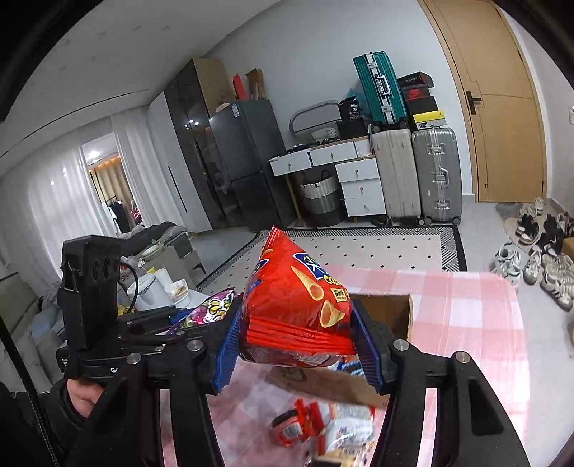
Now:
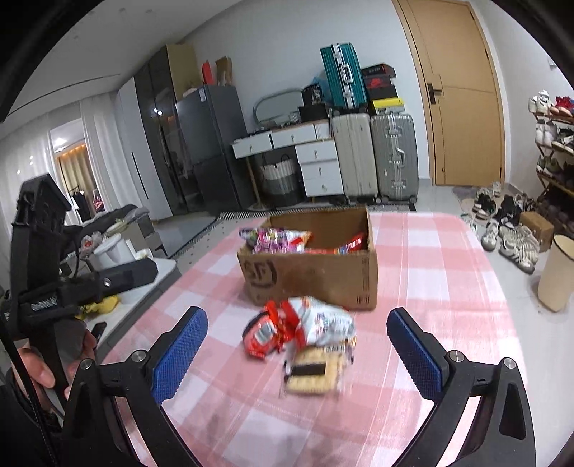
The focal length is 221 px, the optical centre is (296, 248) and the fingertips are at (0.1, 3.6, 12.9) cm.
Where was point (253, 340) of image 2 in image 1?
[281, 433]
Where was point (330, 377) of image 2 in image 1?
out of view
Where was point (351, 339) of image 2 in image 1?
[368, 443]
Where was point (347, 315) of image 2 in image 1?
[368, 425]
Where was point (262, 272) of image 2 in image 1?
[293, 372]
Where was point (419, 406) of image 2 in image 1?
out of view
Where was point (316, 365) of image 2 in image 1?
[333, 463]
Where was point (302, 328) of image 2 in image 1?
[325, 435]
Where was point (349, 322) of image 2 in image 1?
[369, 432]
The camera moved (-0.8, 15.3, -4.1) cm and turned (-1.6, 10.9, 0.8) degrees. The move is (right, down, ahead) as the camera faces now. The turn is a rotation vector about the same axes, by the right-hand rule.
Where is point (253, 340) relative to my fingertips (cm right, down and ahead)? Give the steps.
Match in image 1: (281, 433)
Lens distortion: too large to triangulate
Depth ≈ 30.4 cm
Right of the camera ≈ -6.4 cm
Down from the camera ≈ 13.5 cm
From the fingertips = (right, down, depth) - fingertips = (-6.4, 13.5, 30.4) - (0.1, 3.6, 12.9) = (-6.5, 9.9, 17.5) cm
Between the fingers? no
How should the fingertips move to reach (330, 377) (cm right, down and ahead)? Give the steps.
Match in image 1: out of view, so can't triangulate
Depth ≈ 22.5 cm
Right of the camera ≈ 3.9 cm
Down from the camera ≈ 15.0 cm
From the fingertips = (right, down, depth) - fingertips = (3.9, 15.0, 22.5) - (0.1, 3.6, 12.9) = (3.8, 11.4, 9.6) cm
Between the fingers? no
